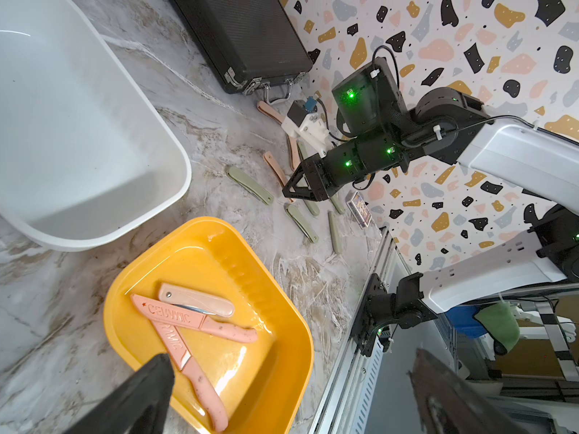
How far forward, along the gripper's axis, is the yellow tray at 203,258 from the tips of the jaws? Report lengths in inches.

8.2

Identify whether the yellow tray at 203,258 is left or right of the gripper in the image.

left

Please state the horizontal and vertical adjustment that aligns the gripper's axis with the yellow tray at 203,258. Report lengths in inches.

4.6 to the left and 3.7 down

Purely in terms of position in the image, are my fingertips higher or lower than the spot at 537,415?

higher

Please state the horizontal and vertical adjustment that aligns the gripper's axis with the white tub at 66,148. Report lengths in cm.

23.9 to the left and 4.1 up

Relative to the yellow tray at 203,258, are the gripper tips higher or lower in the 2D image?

lower

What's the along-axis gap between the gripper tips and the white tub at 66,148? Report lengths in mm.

203

